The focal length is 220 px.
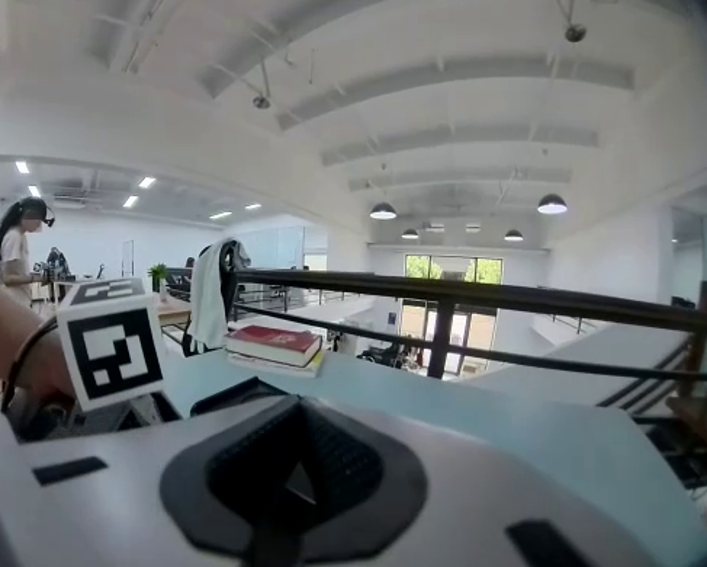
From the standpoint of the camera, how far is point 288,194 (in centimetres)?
407.4

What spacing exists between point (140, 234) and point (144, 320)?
6.682 m

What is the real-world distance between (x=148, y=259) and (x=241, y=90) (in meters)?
4.733

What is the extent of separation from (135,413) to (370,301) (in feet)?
22.831

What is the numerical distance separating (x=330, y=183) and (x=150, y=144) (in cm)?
397.8

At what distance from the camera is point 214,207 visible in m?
5.056

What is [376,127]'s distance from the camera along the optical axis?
145.61 inches

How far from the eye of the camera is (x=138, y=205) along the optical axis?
12.689ft

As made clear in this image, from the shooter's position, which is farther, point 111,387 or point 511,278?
point 511,278

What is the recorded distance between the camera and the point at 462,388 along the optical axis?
548mm

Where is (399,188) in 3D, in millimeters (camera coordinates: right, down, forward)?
(1292, -2523, 5711)

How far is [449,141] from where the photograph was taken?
3720 mm

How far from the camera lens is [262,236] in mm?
5628

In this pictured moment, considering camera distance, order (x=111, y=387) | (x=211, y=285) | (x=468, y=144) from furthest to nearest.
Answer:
1. (x=468, y=144)
2. (x=211, y=285)
3. (x=111, y=387)

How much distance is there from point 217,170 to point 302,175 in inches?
78.59

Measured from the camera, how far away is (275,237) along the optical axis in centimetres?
558.4

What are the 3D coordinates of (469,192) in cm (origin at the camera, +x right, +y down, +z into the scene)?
(318.1, -241.1, 558.4)

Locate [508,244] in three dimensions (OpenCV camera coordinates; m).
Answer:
(4.306, -1.058, 5.643)

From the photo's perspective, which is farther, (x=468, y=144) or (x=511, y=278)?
(x=511, y=278)

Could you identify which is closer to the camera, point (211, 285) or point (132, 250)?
point (211, 285)

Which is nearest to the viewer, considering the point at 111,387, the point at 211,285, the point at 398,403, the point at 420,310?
the point at 111,387

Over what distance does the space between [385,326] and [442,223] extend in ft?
11.283

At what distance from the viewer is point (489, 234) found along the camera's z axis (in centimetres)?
583.9
